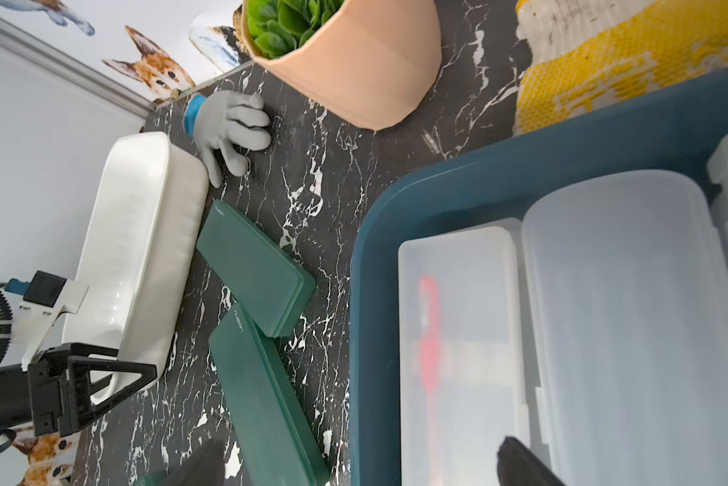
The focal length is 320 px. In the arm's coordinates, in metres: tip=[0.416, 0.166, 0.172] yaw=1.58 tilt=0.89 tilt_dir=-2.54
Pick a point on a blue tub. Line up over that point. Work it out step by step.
Blue tub: at (665, 128)
Where the gripper would land: (470, 408)
Gap right in the picture ≈ 0.098 m
Gap up in the picture ≈ 0.119 m
Picture right, in the arm's axes = (cos(yaw), sin(yaw)) = (cos(1.58), sin(1.58)) = (-0.009, 1.000)
Picture up, in the arm's axes = (-sin(yaw), cos(yaw)) = (-1.000, -0.009)
Move = gap right × picture right + gap up × picture up = 0.098 × (-0.009, 1.000) + 0.119 × (-1.000, -0.009) = (-0.120, 0.097) m
Goal = tip + move = (0.416, 0.166) + (-0.120, 0.097) = (0.296, 0.263) m
Length of the move = √((-0.120)² + 0.097²) = 0.154 m
Lined up before the move (within 0.02 m)? 0.154 ≥ 0.02, so no
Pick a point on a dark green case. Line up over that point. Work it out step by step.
Dark green case: at (283, 460)
Where the gripper would land: (470, 408)
Gap right in the picture ≈ -0.178 m
Gap up in the picture ≈ -0.059 m
Picture right, in the arm's axes = (cos(yaw), sin(yaw)) = (cos(1.58), sin(1.58)) = (-0.009, 1.000)
Picture up, in the arm's axes = (-sin(yaw), cos(yaw)) = (-1.000, -0.009)
Move = gap right × picture right + gap up × picture up = -0.178 × (-0.009, 1.000) + (-0.059) × (-1.000, -0.009) = (0.061, -0.177) m
Goal = tip + move = (0.416, 0.166) + (0.061, -0.177) = (0.477, -0.011) m
Length of the move = √(0.061² + (-0.177)²) = 0.187 m
Lined up before the move (within 0.02 m)? 0.187 ≥ 0.02, so no
